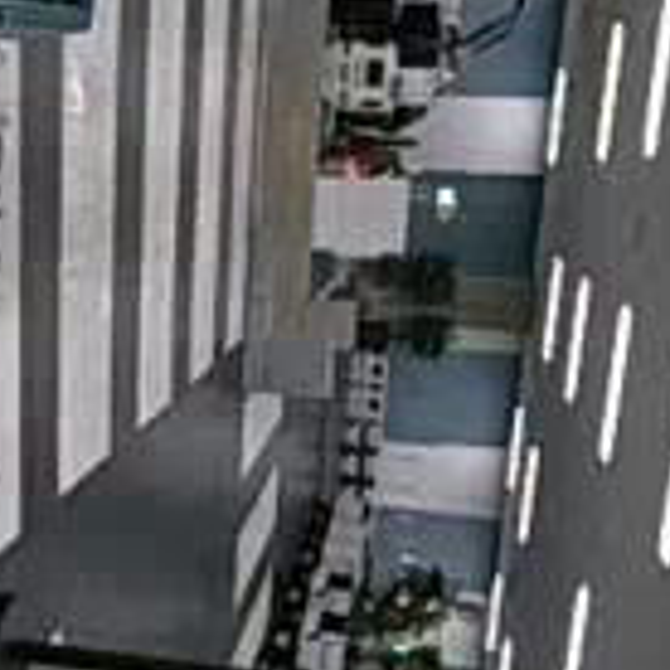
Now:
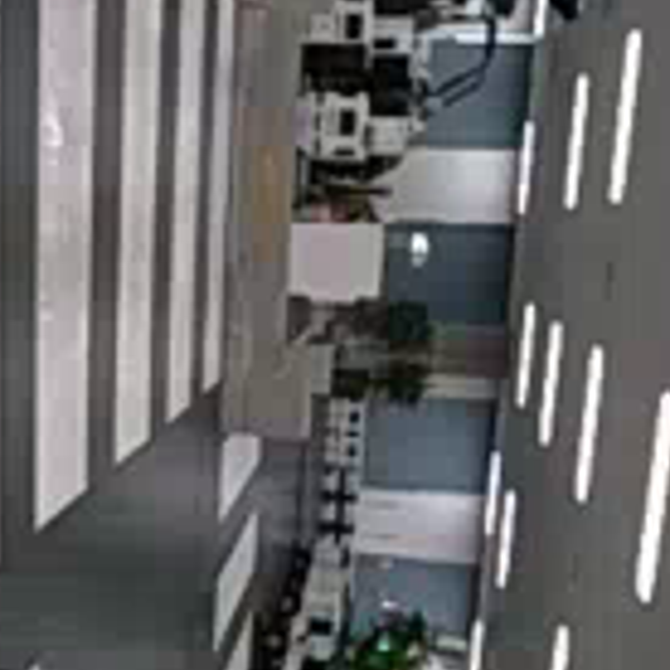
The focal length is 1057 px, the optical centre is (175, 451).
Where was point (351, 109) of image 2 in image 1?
[379, 59]
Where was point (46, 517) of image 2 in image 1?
[68, 484]
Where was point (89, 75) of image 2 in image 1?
[114, 37]
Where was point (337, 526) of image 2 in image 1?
[358, 479]
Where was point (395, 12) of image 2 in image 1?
out of view
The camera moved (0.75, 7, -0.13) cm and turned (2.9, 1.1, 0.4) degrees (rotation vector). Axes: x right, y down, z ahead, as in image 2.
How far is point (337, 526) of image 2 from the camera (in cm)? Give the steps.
Same point in image 1: (358, 479)
Lens distortion: small
With the camera's turn undone = (358, 479) rotated by (-2.9, -1.1, -0.4) degrees = (338, 531)
Disparity in y = 531 - 526 = 5 px, too small to triangulate
Depth by eye ~ 1310.2 cm
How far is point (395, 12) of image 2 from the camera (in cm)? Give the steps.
Same point in image 1: out of view, so can't triangulate
Depth by eye ~ 927.4 cm
